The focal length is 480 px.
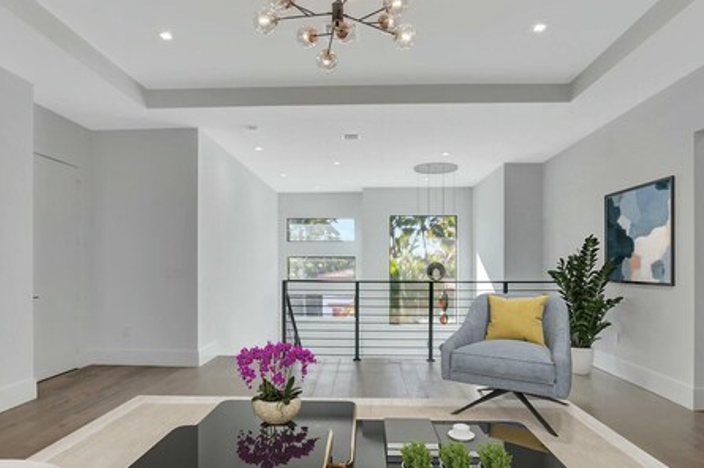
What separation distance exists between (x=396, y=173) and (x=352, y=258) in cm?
297

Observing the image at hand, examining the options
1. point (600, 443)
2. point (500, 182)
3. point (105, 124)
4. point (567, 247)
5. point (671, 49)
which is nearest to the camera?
point (600, 443)

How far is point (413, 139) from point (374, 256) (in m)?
3.81

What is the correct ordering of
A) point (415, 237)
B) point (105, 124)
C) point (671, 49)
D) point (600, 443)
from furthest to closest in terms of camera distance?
point (415, 237) → point (105, 124) → point (671, 49) → point (600, 443)

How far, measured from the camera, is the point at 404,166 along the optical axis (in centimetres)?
750

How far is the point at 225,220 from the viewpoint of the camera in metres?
6.50

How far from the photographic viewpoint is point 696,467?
258cm

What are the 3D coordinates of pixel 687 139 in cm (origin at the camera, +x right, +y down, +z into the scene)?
(270, -75, 393)

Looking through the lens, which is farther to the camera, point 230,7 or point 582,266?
point 582,266

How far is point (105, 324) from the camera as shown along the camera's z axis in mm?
5332

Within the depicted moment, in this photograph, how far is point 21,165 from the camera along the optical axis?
4026 mm

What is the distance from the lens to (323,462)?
1737mm

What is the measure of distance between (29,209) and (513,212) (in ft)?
19.8

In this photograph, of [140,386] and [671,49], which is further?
[140,386]

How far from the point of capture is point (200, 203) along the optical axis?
546cm

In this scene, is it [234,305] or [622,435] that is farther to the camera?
[234,305]

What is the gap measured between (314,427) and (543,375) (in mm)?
1812

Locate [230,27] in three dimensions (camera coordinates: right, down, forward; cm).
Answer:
(-88, -147, 359)

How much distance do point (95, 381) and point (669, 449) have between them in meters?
4.75

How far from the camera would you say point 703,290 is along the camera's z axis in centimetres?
376

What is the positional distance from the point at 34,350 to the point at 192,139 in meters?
2.65

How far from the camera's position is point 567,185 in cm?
629

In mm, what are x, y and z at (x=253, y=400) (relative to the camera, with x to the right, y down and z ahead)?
(-468, 800, 2228)
